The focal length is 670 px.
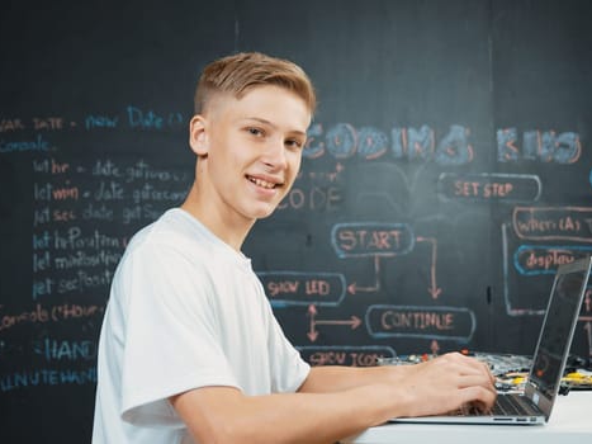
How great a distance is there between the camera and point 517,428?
37.6 inches

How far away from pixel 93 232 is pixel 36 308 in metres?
0.44

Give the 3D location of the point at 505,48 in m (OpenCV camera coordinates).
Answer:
(1.08, -0.90, 3.40)

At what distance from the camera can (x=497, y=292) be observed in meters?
3.26

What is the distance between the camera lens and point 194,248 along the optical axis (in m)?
1.11

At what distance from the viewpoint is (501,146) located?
10.9 ft

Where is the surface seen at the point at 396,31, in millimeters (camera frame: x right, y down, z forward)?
(516, -982, 3411)

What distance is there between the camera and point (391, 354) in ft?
10.6

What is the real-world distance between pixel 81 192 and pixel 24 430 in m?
1.14

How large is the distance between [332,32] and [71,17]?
1.31 meters

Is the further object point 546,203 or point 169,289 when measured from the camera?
point 546,203

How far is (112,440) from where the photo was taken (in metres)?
1.05

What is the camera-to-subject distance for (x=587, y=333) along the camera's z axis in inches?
128

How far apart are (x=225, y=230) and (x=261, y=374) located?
10.8 inches

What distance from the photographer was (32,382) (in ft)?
10.4

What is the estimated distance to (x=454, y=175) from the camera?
3.30m

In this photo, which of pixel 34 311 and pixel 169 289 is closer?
pixel 169 289

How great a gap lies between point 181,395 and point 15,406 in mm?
2582

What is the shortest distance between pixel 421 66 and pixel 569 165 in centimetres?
91

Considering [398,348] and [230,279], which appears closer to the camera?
[230,279]

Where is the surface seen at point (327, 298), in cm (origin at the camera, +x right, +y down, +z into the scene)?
(15, 37, 323)
